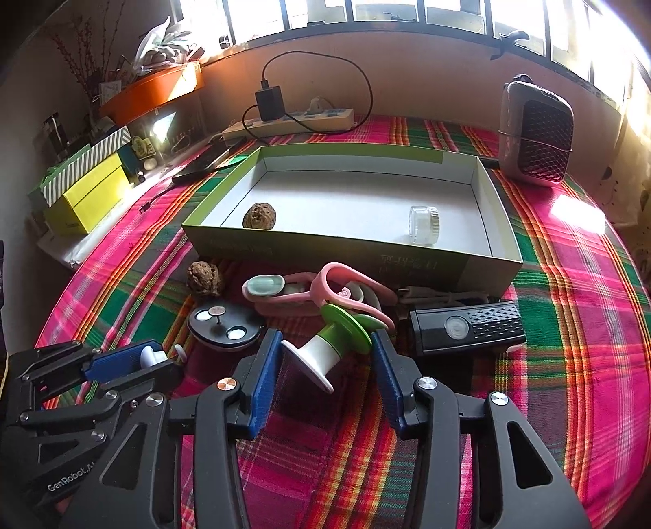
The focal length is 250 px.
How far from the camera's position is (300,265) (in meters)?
0.17

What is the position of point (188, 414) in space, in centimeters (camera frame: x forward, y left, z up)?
(6.4, 4.5, -4.7)

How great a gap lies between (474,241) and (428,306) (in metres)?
0.08

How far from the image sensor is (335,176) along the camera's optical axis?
0.826 ft

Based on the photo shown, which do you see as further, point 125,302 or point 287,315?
point 125,302

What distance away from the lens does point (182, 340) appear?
0.15m

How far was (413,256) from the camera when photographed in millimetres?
133

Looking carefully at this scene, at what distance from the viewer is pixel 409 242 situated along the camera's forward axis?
17.8cm

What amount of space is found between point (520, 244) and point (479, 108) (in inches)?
15.12

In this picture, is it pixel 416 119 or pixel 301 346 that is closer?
pixel 301 346

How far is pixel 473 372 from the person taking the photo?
0.363ft

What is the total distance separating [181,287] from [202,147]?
442 millimetres

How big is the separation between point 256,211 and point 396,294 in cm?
12.1

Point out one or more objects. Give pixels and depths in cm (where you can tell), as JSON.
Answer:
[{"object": "green-and-white spool-shaped toy", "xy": [334, 346], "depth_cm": 11.0}, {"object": "pink plastic clip-shaped toy", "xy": [317, 293], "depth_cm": 12.3}, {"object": "grille", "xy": [490, 324], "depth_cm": 10.5}, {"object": "small clear round jar", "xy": [424, 225]}, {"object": "pink-and-green plaid cloth", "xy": [570, 285]}]

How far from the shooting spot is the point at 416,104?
0.40m

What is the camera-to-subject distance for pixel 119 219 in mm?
304

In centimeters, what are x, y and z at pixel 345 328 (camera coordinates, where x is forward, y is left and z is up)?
(11.3, -1.0, -2.5)

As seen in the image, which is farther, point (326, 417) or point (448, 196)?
point (448, 196)
